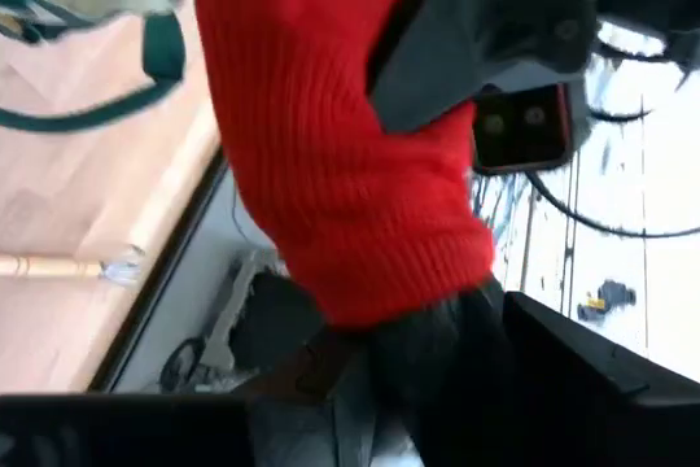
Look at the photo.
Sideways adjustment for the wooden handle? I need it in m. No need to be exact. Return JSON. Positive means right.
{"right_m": -0.31}

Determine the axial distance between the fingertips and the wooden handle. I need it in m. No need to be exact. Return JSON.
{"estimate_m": 0.19}

